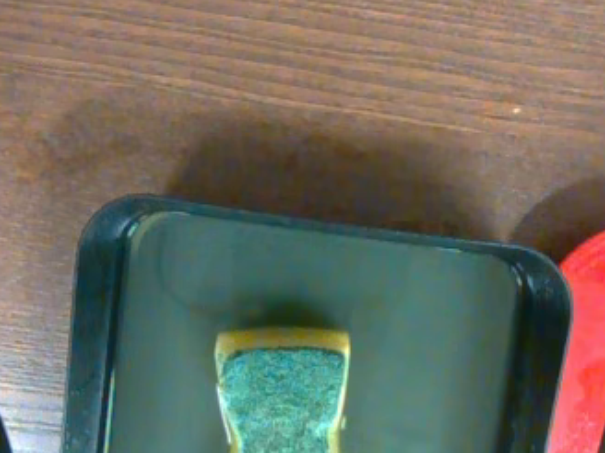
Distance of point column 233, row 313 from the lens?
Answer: 10.5 inches
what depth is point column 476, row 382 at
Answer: 10.4 inches
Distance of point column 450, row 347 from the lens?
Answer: 10.4 inches
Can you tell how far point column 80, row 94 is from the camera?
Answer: 10.5 inches
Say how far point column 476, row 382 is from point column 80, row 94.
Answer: 8.6 inches
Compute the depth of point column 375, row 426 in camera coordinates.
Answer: 10.5 inches
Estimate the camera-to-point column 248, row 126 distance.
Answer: 10.4 inches
